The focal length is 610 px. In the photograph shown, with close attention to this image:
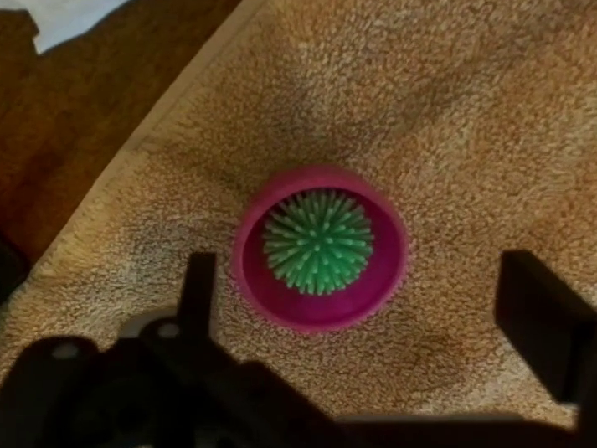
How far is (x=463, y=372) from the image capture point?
0.281m

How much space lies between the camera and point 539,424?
0.100 metres

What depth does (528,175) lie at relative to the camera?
0.237m

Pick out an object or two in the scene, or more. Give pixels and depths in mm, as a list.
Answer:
- purple bowl (320,311): 220 mm
- green ball (317,242): 205 mm

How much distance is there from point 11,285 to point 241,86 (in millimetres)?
122

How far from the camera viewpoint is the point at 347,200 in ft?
0.671

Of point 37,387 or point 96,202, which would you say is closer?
point 37,387

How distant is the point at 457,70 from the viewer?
8.52 inches

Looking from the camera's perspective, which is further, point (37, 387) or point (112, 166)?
point (112, 166)

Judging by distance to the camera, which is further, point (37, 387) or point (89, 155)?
point (89, 155)

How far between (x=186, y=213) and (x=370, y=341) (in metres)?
0.098

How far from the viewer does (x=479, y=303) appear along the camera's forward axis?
264mm

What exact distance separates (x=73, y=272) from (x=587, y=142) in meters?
0.200

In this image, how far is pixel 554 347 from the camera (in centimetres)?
14.0

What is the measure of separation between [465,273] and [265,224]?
0.305 feet

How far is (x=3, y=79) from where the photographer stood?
0.207 m

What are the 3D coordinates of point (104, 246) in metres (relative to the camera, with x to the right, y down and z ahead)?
(-0.075, 0.009, 0.233)

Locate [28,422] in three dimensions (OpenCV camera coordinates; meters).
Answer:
(-0.040, 0.030, 0.090)
